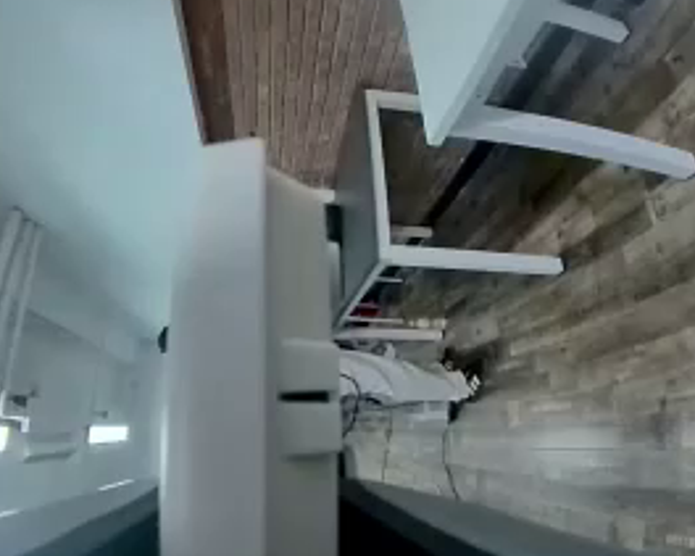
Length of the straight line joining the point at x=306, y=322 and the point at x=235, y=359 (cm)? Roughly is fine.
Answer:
distance from the point at x=306, y=322 to the point at x=235, y=359 is roughly 2 cm
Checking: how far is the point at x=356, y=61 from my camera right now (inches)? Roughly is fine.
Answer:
In camera coordinates, the point at x=356, y=61 has a depth of 33 in.
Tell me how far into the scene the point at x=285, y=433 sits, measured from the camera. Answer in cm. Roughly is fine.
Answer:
The point at x=285, y=433 is at a depth of 7 cm.
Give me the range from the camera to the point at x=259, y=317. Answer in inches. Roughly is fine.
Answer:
The point at x=259, y=317 is at a depth of 3 in.
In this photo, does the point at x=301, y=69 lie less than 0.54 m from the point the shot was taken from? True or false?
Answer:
false
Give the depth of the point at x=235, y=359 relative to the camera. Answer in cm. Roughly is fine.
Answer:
The point at x=235, y=359 lies at roughly 7 cm from the camera.
